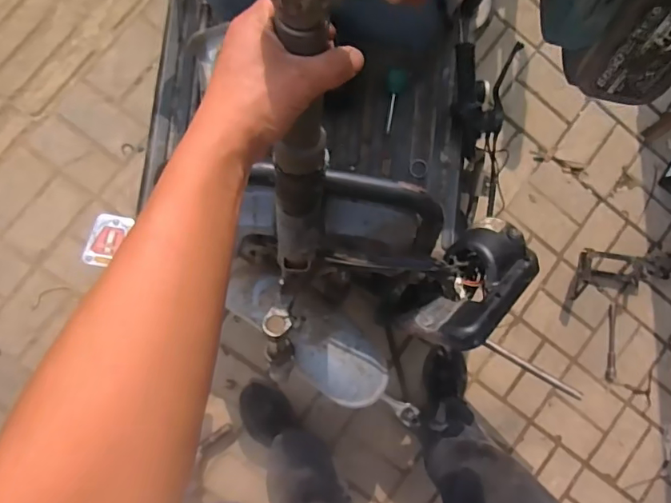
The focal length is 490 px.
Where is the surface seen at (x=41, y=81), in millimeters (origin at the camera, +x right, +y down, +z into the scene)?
(-657, -382, 1160)

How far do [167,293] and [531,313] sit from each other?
1.148m

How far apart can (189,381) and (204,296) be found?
0.148 ft

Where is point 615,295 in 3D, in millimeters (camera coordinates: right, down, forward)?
(735, 116, 1220)

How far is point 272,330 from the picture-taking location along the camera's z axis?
66.9 centimetres

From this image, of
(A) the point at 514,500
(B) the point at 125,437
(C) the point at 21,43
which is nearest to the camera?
(B) the point at 125,437

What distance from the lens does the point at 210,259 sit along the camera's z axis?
279 mm

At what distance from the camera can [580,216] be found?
1226 mm

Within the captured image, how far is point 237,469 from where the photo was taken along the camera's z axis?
1186 mm

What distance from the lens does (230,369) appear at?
1.185 m

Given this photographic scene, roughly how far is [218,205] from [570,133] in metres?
1.192

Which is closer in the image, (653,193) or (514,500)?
(514,500)

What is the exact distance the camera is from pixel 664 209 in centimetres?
123.1

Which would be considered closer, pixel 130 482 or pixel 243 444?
pixel 130 482

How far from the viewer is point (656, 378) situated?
123.2cm

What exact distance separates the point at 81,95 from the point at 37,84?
93 millimetres

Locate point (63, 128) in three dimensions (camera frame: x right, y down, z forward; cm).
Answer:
(-61.1, -27.9, 116.4)

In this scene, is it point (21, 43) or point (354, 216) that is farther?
point (21, 43)

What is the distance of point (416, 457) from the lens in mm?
1199

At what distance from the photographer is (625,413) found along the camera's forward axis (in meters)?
1.231

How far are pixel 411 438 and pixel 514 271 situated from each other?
0.617 metres

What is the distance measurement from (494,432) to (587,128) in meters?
0.829

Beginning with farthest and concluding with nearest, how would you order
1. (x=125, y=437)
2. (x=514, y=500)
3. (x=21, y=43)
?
1. (x=21, y=43)
2. (x=514, y=500)
3. (x=125, y=437)
